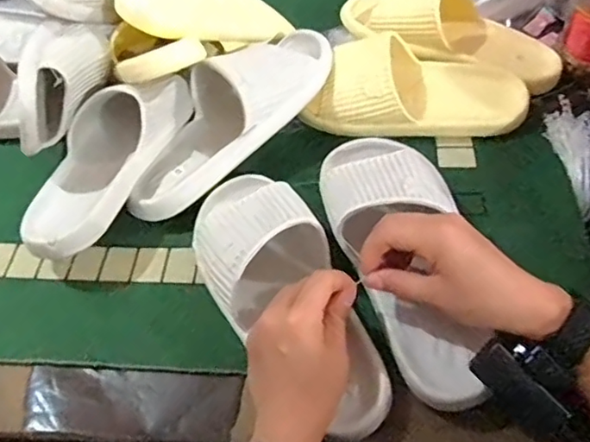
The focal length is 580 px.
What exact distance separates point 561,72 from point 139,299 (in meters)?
0.535

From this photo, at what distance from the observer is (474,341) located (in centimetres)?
45.6

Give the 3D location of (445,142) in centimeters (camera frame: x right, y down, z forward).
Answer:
(16.2, -8.4, 62.2)

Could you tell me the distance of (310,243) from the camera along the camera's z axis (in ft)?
1.752

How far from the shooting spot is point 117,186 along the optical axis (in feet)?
1.861

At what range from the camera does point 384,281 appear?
44.4 centimetres

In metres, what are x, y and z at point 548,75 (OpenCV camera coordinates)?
(0.290, -0.167, 0.664)

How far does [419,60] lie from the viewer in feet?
2.142

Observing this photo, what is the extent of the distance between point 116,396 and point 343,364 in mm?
197

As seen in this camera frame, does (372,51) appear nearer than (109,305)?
No

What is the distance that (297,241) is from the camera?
54.0 cm

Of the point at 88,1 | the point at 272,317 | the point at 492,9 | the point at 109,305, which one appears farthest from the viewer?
the point at 492,9

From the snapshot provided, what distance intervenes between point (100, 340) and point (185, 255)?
0.107 metres

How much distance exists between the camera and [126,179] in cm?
57.5

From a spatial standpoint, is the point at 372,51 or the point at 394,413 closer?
the point at 394,413

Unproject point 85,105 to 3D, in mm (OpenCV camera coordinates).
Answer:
(-211, -116, 584)

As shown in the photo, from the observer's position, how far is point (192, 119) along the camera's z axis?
63.6 centimetres

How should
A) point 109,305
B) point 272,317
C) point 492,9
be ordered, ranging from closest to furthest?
point 272,317, point 109,305, point 492,9

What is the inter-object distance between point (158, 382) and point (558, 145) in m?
0.443

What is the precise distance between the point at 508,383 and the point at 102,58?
485mm

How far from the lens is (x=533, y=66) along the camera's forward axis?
2.214 feet

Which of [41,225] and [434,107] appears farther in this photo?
[434,107]

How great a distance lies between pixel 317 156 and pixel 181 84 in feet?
0.557
